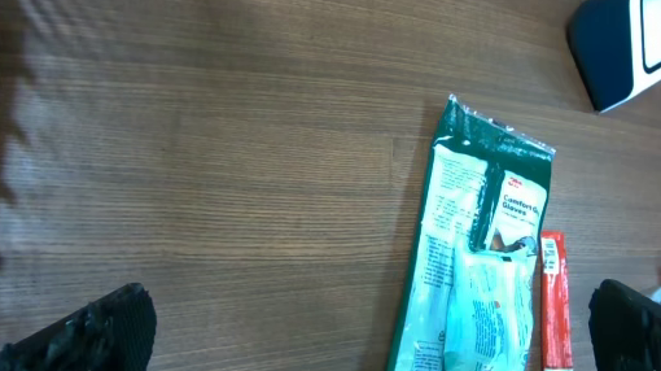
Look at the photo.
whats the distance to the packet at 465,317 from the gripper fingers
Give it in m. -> Around 0.247 m to the packet at 465,317.
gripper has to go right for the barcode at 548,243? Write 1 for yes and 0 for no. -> 1
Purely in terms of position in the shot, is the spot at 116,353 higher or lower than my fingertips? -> In the shot, the spot at 116,353 appears lower than the fingertips.
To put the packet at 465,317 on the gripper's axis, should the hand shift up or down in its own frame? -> It's down.
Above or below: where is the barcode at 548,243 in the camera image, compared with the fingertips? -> The barcode at 548,243 appears above the fingertips in the camera image.
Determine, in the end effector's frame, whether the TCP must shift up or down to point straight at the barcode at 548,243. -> Move the gripper down.
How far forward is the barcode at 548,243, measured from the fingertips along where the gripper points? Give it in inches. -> 9.9 in along the approach axis.
